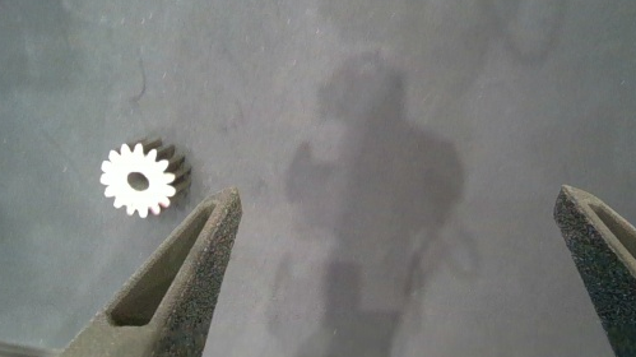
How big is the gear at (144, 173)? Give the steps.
Actual size ≈ 5.6 cm
Edges: (113, 205), (172, 146)
Apparent size = sqrt((172 - 113)^2 + (205 - 146)^2) = 83 px
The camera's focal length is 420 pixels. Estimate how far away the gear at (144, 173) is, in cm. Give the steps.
Depth = focal length * actual size / apparent size = 420 * 5.6 / 83 = 28.3 cm
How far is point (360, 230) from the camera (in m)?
0.32
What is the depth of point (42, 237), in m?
0.33
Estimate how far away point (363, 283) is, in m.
0.34
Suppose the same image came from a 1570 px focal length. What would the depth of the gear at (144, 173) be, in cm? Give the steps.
Depth = focal length * actual size / apparent size = 1570 * 5.6 / 83 = 105.9 cm
